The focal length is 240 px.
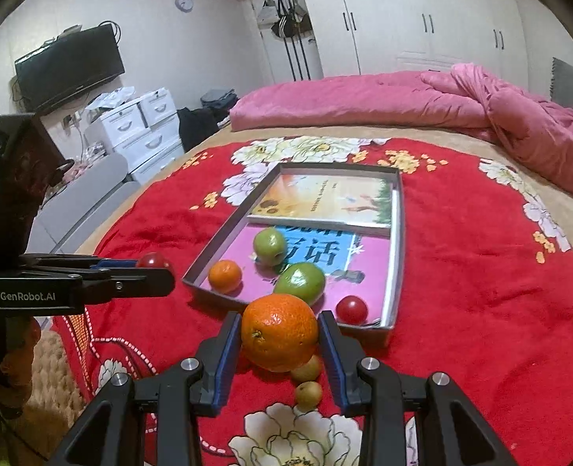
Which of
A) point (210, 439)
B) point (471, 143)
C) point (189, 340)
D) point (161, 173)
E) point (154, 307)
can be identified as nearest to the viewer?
point (210, 439)

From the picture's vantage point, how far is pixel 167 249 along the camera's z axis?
37.4 cm

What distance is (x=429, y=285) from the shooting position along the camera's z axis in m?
0.22

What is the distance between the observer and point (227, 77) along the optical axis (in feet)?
7.69

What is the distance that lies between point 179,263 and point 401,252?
297 mm

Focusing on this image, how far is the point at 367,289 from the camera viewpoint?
0.24m

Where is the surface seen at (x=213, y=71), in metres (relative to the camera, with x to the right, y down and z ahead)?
(-0.773, -1.792, 2.136)

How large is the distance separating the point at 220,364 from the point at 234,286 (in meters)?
0.18

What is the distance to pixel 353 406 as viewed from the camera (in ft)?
0.19

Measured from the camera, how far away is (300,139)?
581 millimetres

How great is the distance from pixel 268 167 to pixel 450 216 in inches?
14.18

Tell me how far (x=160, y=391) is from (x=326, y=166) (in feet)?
1.40

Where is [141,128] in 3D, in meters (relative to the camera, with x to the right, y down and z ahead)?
(-0.898, -0.682, 1.221)

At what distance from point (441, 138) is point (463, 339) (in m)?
0.59

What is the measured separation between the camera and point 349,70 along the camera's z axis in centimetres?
211.5

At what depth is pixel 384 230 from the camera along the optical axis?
290 mm

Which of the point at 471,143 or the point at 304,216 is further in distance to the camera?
the point at 471,143

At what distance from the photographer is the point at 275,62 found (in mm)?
2812

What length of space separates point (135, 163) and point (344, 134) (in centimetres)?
123.0

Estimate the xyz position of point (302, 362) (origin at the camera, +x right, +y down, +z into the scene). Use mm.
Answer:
(8, 62, 104)

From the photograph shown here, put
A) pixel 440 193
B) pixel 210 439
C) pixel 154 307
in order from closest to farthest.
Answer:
pixel 210 439 → pixel 154 307 → pixel 440 193

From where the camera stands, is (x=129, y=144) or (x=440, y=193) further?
(x=129, y=144)

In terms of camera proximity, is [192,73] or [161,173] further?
[192,73]
